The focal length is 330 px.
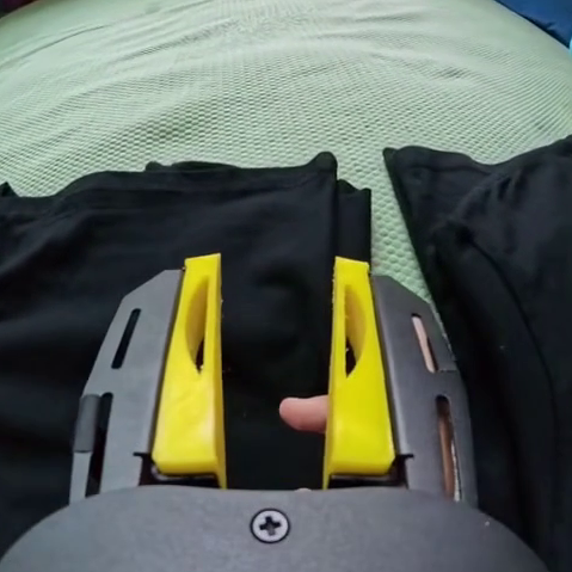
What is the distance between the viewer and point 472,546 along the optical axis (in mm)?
42

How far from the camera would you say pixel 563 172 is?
245 millimetres

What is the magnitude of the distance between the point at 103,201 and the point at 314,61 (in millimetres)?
348

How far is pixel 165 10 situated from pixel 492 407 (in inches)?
38.33

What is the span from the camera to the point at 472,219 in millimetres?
215

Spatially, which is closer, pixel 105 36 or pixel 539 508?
pixel 539 508

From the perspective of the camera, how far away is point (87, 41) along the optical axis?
1.780 ft

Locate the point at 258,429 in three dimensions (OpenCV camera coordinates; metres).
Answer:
(-0.017, 0.089, 0.198)

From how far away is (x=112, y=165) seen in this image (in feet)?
1.050

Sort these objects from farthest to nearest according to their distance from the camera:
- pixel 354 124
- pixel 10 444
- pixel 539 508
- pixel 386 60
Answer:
pixel 386 60 → pixel 354 124 → pixel 10 444 → pixel 539 508

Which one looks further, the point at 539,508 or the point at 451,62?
the point at 451,62

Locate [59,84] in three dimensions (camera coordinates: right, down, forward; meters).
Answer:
(-0.389, -0.341, 0.428)

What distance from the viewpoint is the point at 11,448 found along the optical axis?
186 millimetres

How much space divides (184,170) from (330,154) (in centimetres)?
14.4

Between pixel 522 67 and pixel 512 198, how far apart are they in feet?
1.686

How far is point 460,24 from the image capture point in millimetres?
568

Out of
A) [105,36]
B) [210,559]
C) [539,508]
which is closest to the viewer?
[210,559]

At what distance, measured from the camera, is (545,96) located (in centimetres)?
42.0

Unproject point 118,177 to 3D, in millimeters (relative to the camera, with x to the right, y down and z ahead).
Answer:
(-172, -111, 307)

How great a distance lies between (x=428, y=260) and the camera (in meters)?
0.238

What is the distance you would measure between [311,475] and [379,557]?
0.156 meters

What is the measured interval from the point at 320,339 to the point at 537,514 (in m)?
0.179
